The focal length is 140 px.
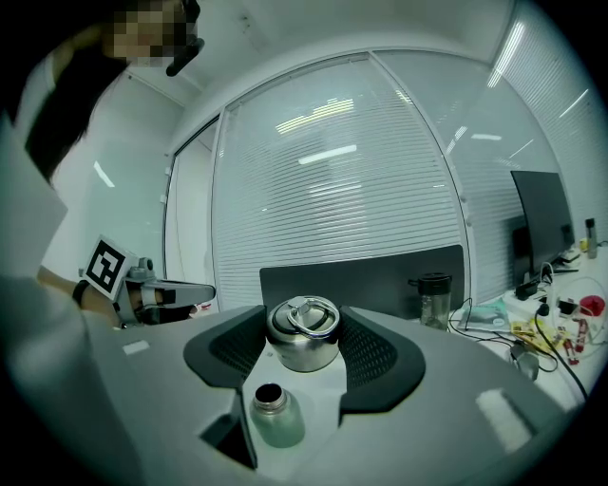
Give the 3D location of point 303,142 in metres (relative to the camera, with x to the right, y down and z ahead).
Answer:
(-0.004, -0.446, 0.611)

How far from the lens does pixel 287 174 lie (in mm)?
626

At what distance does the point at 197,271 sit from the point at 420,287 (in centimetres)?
212.0

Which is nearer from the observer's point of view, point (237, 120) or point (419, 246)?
point (419, 246)

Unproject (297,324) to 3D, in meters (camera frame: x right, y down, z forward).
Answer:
(-0.005, 0.061, 0.091)

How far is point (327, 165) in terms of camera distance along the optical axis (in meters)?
0.56

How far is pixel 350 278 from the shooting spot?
18.15 inches

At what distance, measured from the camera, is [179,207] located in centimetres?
141.8

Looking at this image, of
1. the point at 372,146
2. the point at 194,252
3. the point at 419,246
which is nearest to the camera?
the point at 419,246

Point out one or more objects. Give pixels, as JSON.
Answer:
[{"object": "open bottle", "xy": [275, 413]}, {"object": "lid", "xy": [291, 317]}]

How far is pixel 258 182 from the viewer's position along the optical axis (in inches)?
26.75

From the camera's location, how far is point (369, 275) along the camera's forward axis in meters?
0.44

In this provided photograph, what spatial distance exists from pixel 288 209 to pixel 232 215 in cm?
34.0

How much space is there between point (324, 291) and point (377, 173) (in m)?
0.49

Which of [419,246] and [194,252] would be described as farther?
[194,252]

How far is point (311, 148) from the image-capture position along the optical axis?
0.59 meters

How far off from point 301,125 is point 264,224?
53.8cm

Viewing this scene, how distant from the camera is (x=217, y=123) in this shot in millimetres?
994
